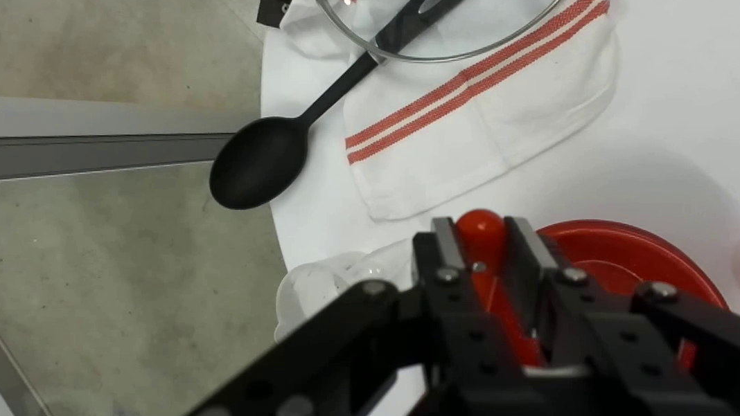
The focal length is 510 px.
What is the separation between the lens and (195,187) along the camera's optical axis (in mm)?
1867

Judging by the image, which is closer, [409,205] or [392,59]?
[392,59]

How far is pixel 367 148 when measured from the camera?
0.483 m

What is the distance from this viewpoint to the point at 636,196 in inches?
15.20

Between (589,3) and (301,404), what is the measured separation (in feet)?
1.227

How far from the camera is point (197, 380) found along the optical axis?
2016 millimetres

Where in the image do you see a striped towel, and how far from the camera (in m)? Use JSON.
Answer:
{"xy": [468, 126], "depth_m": 0.435}

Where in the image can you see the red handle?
(504, 307)

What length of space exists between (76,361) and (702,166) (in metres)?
2.649

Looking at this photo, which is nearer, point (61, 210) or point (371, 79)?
point (371, 79)

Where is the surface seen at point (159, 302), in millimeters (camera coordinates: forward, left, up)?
(2052, 833, -374)

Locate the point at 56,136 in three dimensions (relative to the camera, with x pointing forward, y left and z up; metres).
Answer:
(0.637, 0.387, 0.088)

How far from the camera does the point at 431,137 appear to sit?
45.2 cm

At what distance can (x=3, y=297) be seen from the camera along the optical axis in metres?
2.539

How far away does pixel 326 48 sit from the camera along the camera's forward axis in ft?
1.588

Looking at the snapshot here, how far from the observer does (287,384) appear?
92 mm

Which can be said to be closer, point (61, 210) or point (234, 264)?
point (234, 264)

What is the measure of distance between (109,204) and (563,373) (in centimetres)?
228.7

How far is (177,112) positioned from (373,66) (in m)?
0.520
